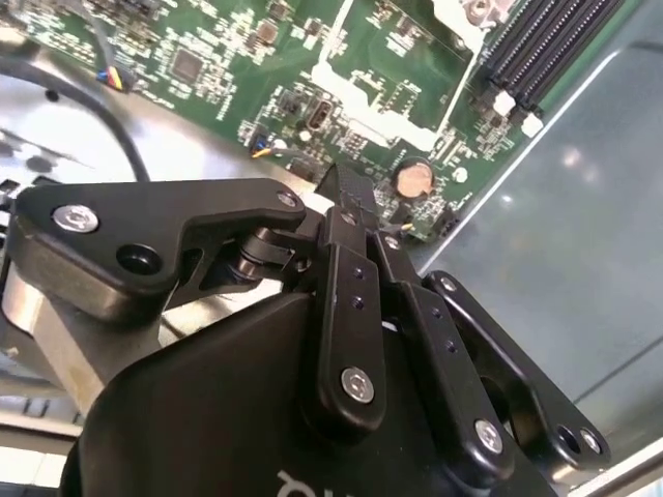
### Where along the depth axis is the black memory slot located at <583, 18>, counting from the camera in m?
0.186m

